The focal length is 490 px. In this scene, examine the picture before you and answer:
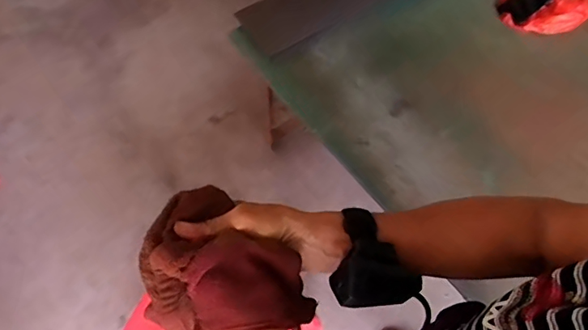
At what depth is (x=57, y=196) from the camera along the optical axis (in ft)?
5.029

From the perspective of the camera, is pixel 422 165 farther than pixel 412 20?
No

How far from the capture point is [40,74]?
1.720 metres

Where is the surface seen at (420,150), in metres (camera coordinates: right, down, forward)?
(0.251, -0.030, 0.961)

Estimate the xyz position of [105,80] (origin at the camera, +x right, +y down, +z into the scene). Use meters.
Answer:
(-0.619, -0.280, 1.684)

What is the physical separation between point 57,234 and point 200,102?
0.589 metres

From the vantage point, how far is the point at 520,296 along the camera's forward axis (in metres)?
0.324

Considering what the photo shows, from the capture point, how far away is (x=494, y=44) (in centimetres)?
106.9

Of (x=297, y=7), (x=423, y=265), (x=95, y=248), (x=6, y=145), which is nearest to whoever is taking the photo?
(x=423, y=265)

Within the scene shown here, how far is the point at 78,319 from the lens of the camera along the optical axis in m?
1.373

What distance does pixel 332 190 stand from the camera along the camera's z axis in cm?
140.4

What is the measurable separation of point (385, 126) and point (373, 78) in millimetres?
117

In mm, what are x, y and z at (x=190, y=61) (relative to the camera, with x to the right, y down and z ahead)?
(-338, -344, 1663)

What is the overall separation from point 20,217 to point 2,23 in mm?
702

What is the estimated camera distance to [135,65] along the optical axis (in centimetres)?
165.8

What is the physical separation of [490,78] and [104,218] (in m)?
1.144

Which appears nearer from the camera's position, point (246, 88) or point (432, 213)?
point (432, 213)

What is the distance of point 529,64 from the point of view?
42.02 inches

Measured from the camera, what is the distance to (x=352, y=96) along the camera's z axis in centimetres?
102.5

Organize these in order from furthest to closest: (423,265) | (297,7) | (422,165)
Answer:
(297,7) > (422,165) > (423,265)

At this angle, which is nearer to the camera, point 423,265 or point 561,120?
point 423,265

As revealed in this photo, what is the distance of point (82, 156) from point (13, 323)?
48.7 centimetres

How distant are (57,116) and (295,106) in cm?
102.7
